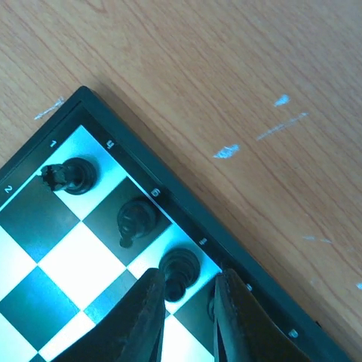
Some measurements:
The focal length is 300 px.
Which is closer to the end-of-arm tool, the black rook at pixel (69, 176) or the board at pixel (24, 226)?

black rook

